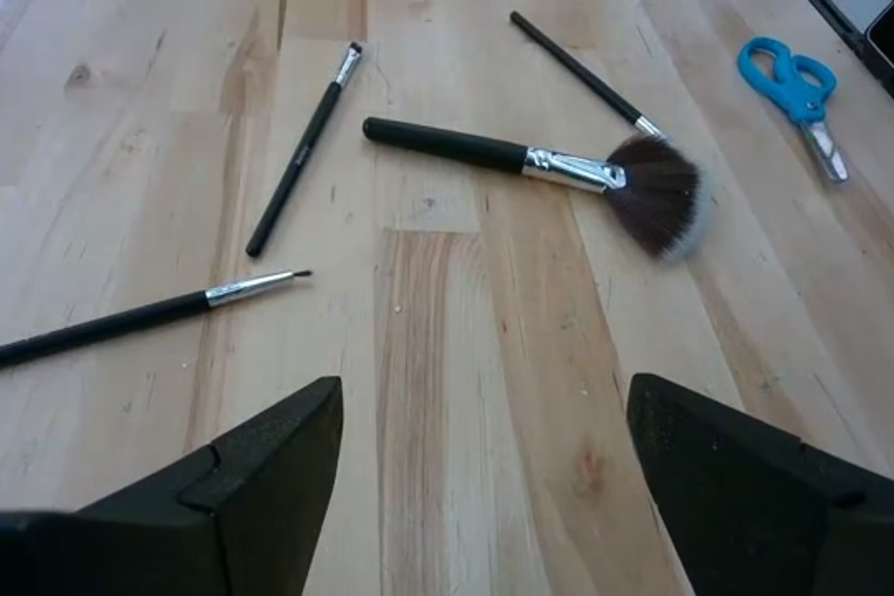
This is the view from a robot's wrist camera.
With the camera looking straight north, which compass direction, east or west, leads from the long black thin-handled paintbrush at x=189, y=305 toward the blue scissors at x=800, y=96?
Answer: East.
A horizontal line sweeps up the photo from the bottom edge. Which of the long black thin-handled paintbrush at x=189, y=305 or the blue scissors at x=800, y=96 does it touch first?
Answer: The long black thin-handled paintbrush.
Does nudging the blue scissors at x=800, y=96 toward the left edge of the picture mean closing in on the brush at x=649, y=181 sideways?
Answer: Yes.
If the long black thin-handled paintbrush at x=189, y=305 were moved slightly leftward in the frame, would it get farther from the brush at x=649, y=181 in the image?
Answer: Yes.
